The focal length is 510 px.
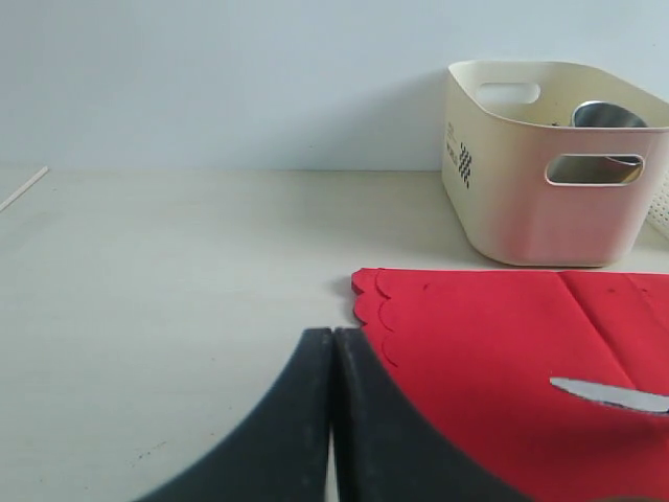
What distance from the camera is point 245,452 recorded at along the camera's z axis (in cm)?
6.8

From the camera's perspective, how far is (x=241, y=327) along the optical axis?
40.6 centimetres

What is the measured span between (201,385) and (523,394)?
0.709ft

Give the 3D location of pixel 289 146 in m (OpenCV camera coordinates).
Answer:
(-0.055, -0.101, 0.644)

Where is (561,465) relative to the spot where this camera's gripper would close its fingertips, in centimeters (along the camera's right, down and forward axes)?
(12.9, 10.4, 17.7)

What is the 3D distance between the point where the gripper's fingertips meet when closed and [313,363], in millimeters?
25

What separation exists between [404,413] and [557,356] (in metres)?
0.331

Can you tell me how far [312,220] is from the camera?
0.554 meters

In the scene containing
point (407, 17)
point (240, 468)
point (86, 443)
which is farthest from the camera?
point (407, 17)

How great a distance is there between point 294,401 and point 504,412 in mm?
286

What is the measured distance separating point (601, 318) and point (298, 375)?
0.384 m

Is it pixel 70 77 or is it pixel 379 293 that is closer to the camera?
pixel 379 293

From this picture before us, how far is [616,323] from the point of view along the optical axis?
0.400 meters

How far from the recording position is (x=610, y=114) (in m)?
0.501

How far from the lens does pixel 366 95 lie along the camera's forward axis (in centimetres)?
60.6

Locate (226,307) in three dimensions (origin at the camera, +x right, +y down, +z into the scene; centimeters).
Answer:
(-8.8, 6.7, 42.8)

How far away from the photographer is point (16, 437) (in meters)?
0.322

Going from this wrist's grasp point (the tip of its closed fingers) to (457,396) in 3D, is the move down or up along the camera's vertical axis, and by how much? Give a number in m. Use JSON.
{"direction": "down", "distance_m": 0.079}

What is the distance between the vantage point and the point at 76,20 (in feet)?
1.844

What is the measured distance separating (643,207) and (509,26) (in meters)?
0.247

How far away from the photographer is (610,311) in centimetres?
41.3

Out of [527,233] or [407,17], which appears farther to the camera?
[407,17]

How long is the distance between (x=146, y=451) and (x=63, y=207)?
0.363m

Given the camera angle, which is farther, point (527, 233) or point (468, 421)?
point (527, 233)

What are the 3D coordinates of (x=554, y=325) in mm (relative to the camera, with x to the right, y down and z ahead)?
(171, 75, 398)

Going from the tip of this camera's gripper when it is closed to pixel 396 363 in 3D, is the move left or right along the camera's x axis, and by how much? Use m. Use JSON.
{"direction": "right", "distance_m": 0.044}

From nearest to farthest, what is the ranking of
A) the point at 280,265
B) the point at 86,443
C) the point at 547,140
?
the point at 86,443, the point at 547,140, the point at 280,265
